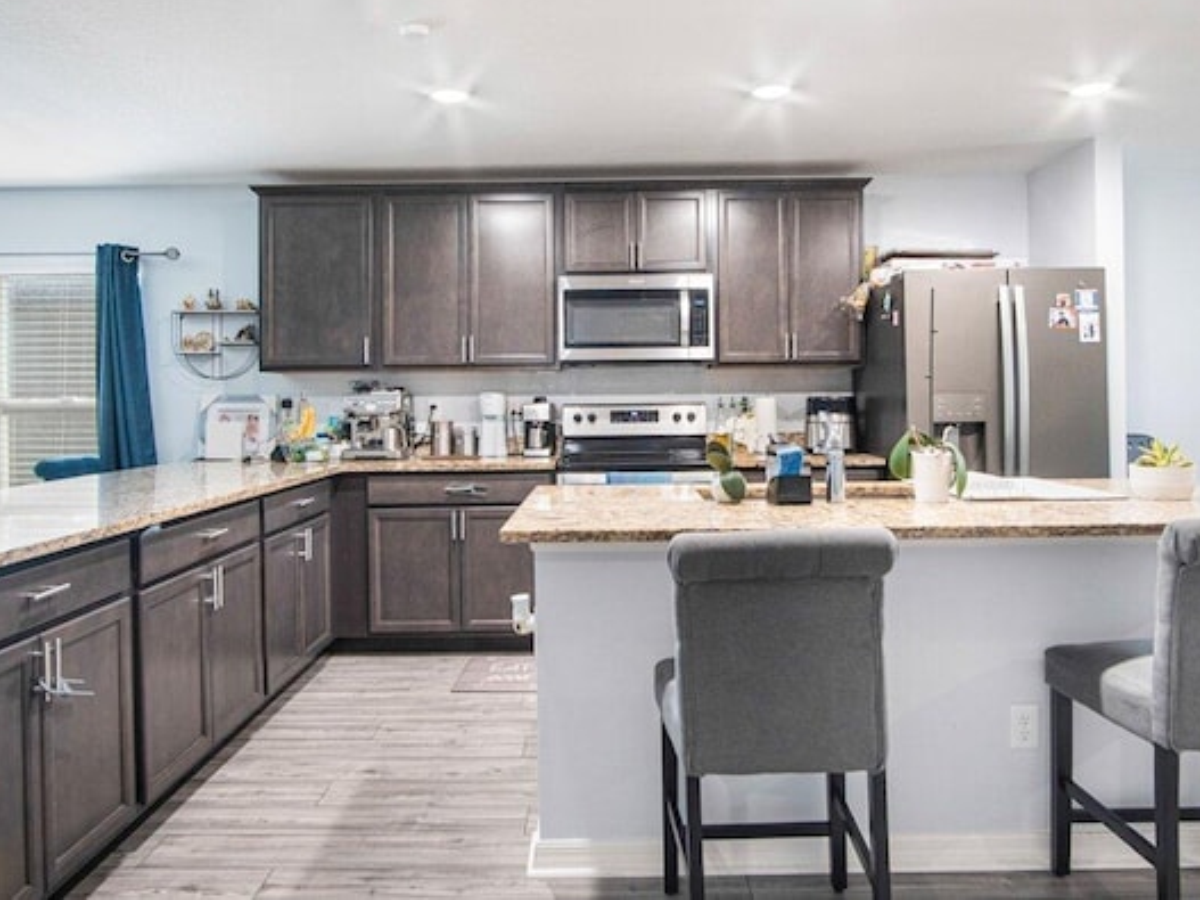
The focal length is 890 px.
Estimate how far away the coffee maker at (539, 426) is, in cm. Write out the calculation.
Edges: (538, 396), (541, 456)
Physical size ≈ 30.7 cm
Apparent size = √((541 − 538)² + (456 − 396)²) = 60 px
Depth = focal length × physical size ÷ apparent size = 890 × 30.7 ÷ 60 = 455.4 cm
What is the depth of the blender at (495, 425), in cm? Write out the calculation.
Edges: (492, 392), (493, 459)
Physical size ≈ 34.3 cm
Apparent size = √((493 − 492)² + (459 − 392)²) = 67 px
Depth = focal length × physical size ÷ apparent size = 890 × 34.3 ÷ 67 = 455.6 cm
